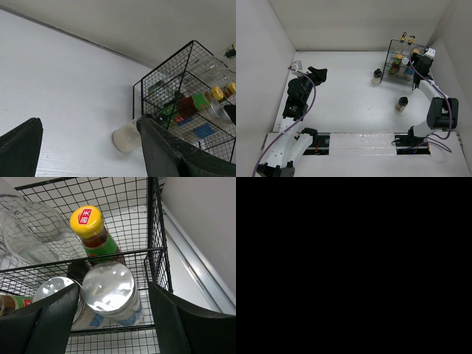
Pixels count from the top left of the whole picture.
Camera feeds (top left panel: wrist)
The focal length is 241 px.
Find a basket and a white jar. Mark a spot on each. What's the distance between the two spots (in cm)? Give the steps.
Basket: at (191, 105), depth: about 60.3 cm
White jar: at (125, 137), depth: about 56.9 cm
Gap across the image: about 18.6 cm
Depth gap = 60.3 - 56.9 = 3.4 cm
Straight-line distance = sqrt(gap across the image^2 + depth gap^2) = sqrt(18.6^2 + 3.4^2) = 18.9 cm
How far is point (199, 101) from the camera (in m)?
0.588
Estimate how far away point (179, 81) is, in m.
0.624
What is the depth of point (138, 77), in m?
0.811
